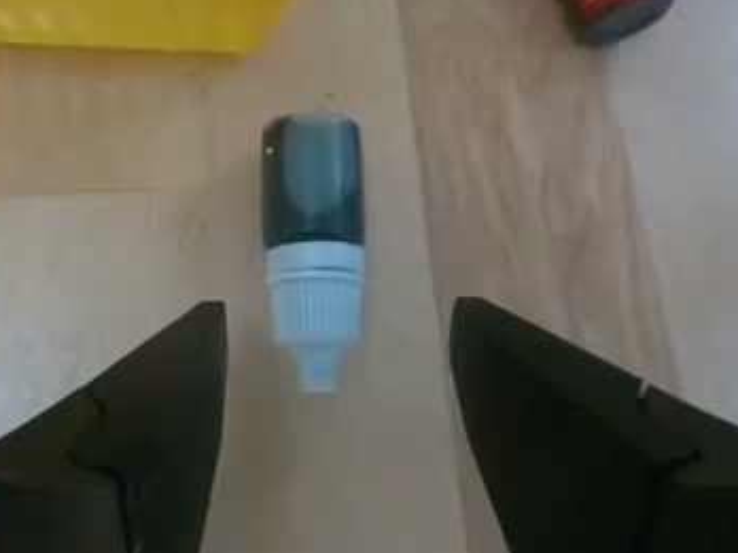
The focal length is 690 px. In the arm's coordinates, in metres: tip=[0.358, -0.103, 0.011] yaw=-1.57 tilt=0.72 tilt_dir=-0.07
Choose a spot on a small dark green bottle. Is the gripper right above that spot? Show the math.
Small dark green bottle: at (312, 236)
Where the gripper would land: (339, 341)
Error right in the picture ~ -0.005 m
Error up in the picture ~ 0.017 m
Picture right, in the arm's axes = (cos(yaw), sin(yaw)) = (cos(-1.57), sin(-1.57)) = (0.001, -1.000)
Picture up, in the arm's axes = (-sin(yaw), cos(yaw)) = (1.000, 0.001)
Move = error right * picture right + error up * picture up = -0.005 * (0.001, -1.000) + 0.017 * (1.000, 0.001) = (0.017, 0.005) m
Target = tip + move = (0.358, -0.103) + (0.017, 0.005) = (0.375, -0.098) m
Distance to move = sqrt(0.017**2 + 0.005**2) = 0.018 m
Lined up (within 0.02 m)? 0.018 < 0.02, so yes
